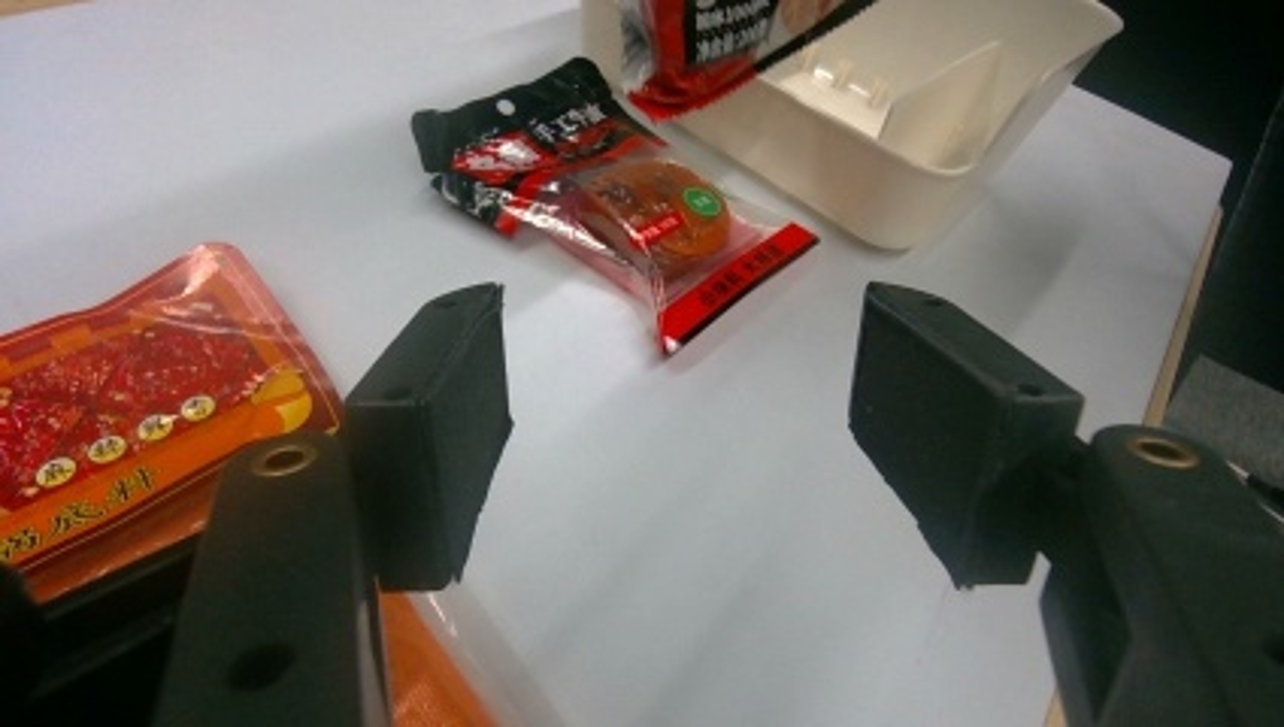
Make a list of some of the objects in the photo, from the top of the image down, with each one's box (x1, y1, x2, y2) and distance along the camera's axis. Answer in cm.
1. white plastic container: [581, 0, 1124, 248]; 28.6 cm
2. black red snack package: [412, 58, 818, 354]; 29.3 cm
3. red seasoning packet: [0, 245, 339, 600]; 18.3 cm

